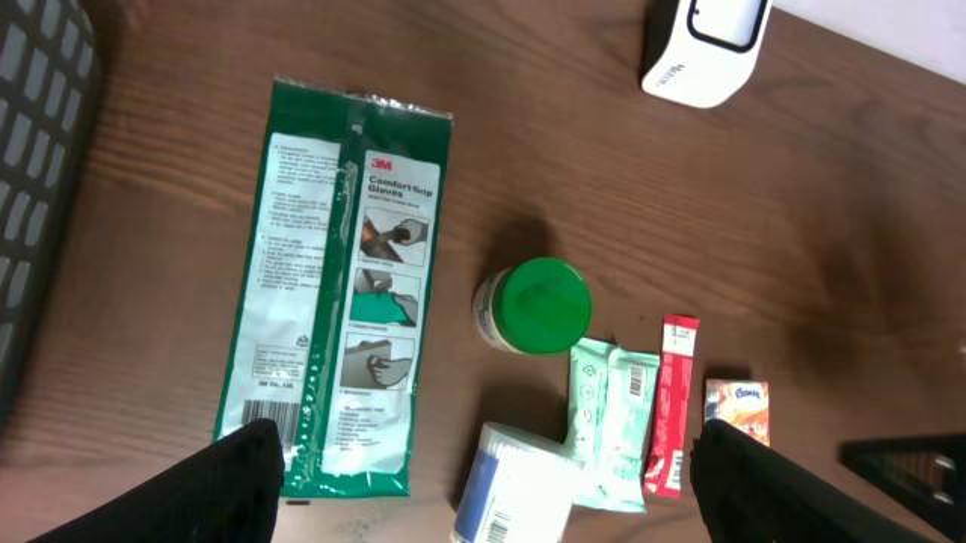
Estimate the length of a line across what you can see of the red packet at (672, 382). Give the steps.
Actual span: about 15.7 cm
Edge pixels: (661, 494), (680, 316)
Span in the image = sqrt((680 - 661)^2 + (494 - 316)^2) = 179 px
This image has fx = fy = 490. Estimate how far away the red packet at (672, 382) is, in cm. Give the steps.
Depth = focal length * actual span / span in the image = 490 * 15.7 / 179 = 43.0 cm
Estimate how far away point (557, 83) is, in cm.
44.8
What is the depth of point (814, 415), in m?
0.48
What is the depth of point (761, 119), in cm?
50.7
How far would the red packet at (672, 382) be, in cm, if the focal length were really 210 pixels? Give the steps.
Depth = focal length * actual span / span in the image = 210 * 15.7 / 179 = 18.4 cm
